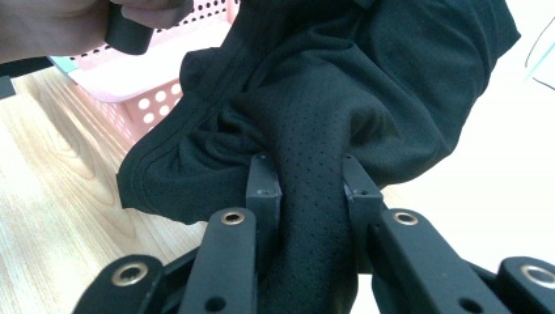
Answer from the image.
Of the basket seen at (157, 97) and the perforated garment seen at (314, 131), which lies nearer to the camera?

Looks like the perforated garment.

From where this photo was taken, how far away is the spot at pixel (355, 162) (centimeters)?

I'd say 9.1cm.

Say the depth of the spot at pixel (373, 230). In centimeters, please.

The depth is 7.1cm.

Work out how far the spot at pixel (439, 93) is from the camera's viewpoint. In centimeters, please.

Depth: 13.2cm.

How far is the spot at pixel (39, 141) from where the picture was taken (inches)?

I'd say 11.2in.

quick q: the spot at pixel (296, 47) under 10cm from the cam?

no

